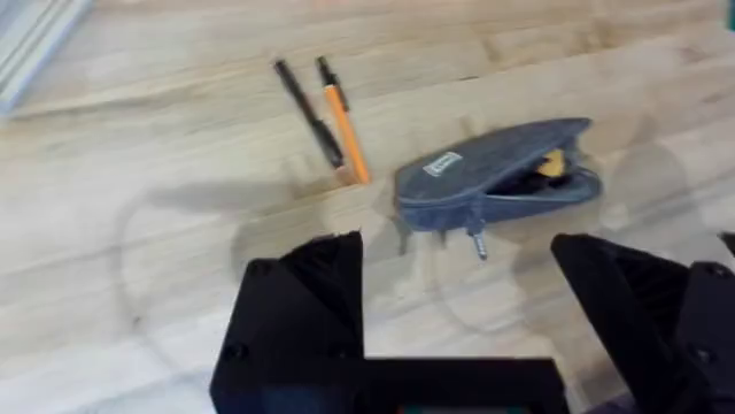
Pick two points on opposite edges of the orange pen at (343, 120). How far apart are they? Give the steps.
Actual size ≈ 14.7 cm
Edges: (321, 56), (366, 183)
Size in the image = √((366 - 321)² + (183 - 56)²) = 135 px
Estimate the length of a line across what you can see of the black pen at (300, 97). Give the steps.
Actual size ≈ 13.2 cm
Edges: (278, 59), (342, 168)
Size in the image = √((342 - 278)² + (168 - 59)²) = 126 px
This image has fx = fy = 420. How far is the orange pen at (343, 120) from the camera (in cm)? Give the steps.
Distance from the camera = focal length · actual size / size in the image = 420 · 14.7 / 135 = 45.7 cm
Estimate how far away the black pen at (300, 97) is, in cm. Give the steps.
Distance from the camera = focal length · actual size / size in the image = 420 · 13.2 / 126 = 44.0 cm
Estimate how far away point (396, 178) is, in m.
0.480
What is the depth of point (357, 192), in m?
0.467
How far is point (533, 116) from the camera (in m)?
0.536
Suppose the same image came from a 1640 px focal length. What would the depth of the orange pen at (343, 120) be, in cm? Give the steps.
Distance from the camera = focal length · actual size / size in the image = 1640 · 14.7 / 135 = 178.6 cm
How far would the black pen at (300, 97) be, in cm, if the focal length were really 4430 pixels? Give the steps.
Distance from the camera = focal length · actual size / size in the image = 4430 · 13.2 / 126 = 464.1 cm
